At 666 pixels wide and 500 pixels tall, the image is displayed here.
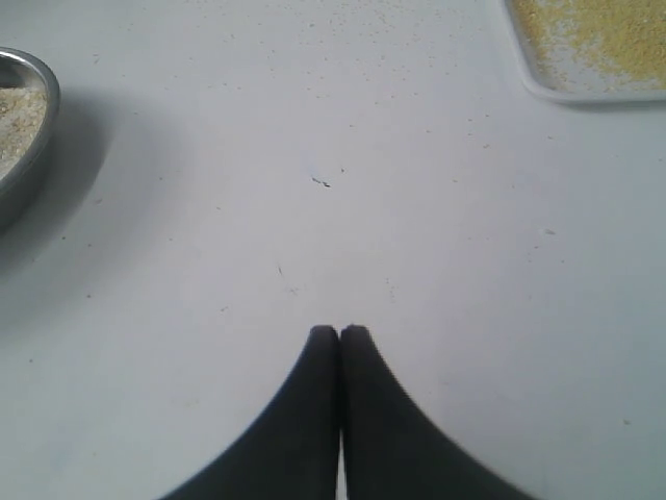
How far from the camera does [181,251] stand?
29.2 centimetres

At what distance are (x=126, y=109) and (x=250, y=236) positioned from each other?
17.2cm

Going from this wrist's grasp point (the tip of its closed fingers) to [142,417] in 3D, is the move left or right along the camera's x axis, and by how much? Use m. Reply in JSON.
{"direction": "left", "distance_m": 0.087}

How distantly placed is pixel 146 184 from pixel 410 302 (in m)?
0.19

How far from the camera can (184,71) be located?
420 mm

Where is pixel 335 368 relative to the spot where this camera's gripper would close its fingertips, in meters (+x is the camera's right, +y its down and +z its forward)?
(-0.001, -0.006, -0.025)

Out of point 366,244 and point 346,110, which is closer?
point 366,244

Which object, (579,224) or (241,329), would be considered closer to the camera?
(241,329)

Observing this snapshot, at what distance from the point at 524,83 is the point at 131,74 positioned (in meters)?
0.31

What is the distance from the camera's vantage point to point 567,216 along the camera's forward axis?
0.934 feet

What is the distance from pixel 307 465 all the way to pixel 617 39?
0.42 meters

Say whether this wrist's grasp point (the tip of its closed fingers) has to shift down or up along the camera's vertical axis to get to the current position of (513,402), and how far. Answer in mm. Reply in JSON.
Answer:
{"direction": "down", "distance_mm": 43}

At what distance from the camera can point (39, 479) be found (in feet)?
0.72

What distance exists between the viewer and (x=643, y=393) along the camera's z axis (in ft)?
0.72

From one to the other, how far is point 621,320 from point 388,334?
108 mm

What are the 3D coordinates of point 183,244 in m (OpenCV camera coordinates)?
(-0.085, 0.010, 0.296)

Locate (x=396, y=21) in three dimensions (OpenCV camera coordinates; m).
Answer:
(0.056, -0.175, 0.441)

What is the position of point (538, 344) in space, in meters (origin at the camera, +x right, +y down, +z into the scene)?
(0.095, 0.054, 0.237)

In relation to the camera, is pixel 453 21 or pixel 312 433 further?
pixel 453 21

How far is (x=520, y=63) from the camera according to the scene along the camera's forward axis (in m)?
0.37

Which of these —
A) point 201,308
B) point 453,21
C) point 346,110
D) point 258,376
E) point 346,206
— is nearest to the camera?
point 258,376

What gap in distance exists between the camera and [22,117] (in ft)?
1.21

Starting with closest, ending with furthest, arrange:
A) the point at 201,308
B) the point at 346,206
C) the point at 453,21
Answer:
the point at 201,308 → the point at 346,206 → the point at 453,21

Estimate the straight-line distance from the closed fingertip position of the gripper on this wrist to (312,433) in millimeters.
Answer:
46

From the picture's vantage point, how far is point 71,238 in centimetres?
30.8

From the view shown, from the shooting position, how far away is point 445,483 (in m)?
0.06

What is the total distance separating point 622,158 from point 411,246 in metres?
0.14
